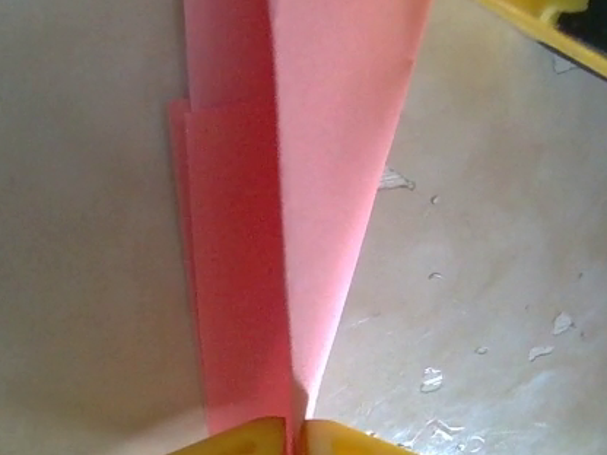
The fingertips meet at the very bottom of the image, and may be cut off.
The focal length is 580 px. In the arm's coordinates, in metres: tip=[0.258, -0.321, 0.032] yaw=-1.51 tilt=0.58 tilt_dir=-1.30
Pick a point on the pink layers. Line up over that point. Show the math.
Pink layers: pixel (301, 146)
Going straight down, the gripper lands at: (257, 406)
Gap right in the image ≈ 0.009 m
Gap up in the image ≈ 0.047 m
Image right, in the arm's axes = (cos(yaw), sin(yaw)) = (cos(-1.51), sin(-1.51)) = (0.061, -0.998)
Image up, in the arm's axes = (-sin(yaw), cos(yaw)) = (0.998, 0.061)
Move = gap right * image right + gap up * image up = 0.009 * (0.061, -0.998) + 0.047 * (0.998, 0.061) = (0.047, -0.006) m
Goal = tip + move = (0.258, -0.321) + (0.047, -0.006) = (0.305, -0.327) m
Length of the move = sqrt(0.047^2 + (-0.006)^2) = 0.047 m
Lined up before the move (within 0.02 m)? 0.047 >= 0.02, so no
